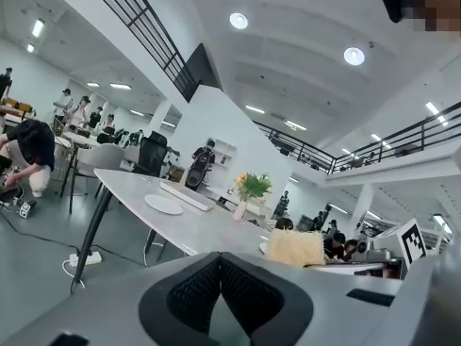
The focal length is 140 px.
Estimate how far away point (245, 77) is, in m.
5.144
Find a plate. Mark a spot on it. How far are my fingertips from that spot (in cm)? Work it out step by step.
Where the fingertips would meet: at (227, 249), depth ≈ 11.0 cm
Plate: at (165, 205), depth ≈ 51.4 cm
Ahead = object depth - fingertip depth = 51.4 - 11.0 = 40.4 cm
Right of the fingertips ≈ -20.5 cm
Down from the fingertips ≈ 3.2 cm
Distance = √(ahead² + right² + down²) = √(40.4² + (-20.5)² + 3.2²) = 45.4 cm
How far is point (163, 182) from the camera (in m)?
0.781
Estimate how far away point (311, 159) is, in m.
4.653
